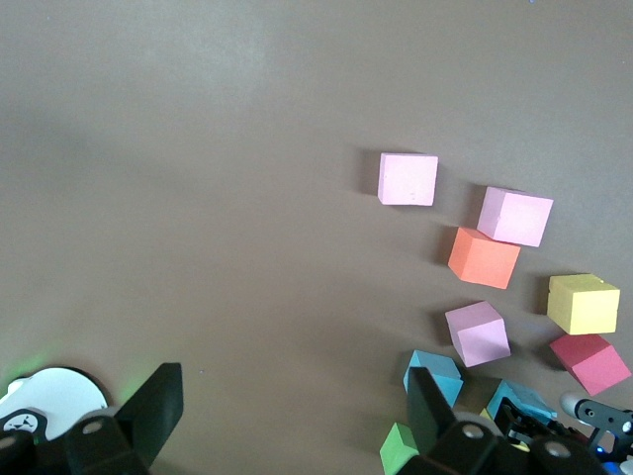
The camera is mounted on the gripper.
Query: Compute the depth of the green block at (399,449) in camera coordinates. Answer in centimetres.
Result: 58.5 centimetres
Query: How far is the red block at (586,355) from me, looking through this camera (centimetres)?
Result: 53.3 centimetres
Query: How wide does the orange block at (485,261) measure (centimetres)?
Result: 8.0 centimetres
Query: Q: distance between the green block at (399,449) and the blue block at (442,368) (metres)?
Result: 0.146 metres
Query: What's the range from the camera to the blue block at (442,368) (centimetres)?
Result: 56.5 centimetres
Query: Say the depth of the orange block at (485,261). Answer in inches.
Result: 19.4 inches
